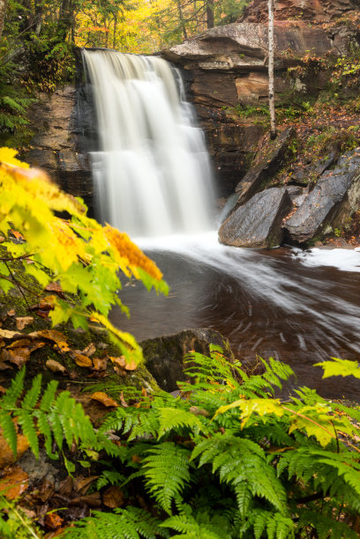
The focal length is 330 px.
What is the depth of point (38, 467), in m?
1.380
